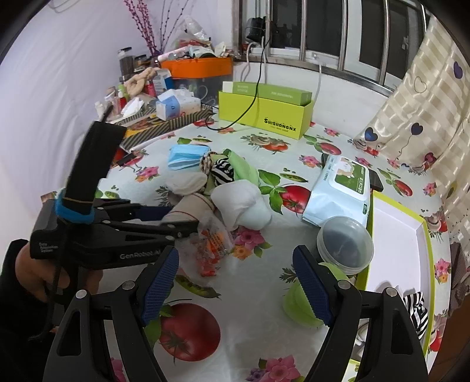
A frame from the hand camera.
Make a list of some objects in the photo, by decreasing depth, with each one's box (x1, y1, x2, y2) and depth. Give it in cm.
1. clear plastic container: [173, 75, 233, 106]; 61.5 cm
2. orange lidded storage box: [161, 57, 233, 105]; 53.8 cm
3. tissue pack: [155, 89, 201, 121]; 50.7 cm
4. yellow-green cardboard box: [219, 92, 314, 140]; 43.0 cm
5. blue face mask: [168, 144, 210, 170]; 34.4 cm
6. black smartphone: [321, 153, 384, 192]; 31.5 cm
7. black and white striped cloth: [210, 158, 234, 186]; 24.8 cm
8. white sock: [166, 172, 207, 196]; 22.7 cm
9. white wet wipes pack: [303, 155, 370, 227]; 21.4 cm
10. white sock: [211, 180, 271, 231]; 21.3 cm
11. clear plastic snack bag: [176, 211, 234, 277]; 18.9 cm
12. clear plastic container: [317, 216, 374, 275]; 16.5 cm

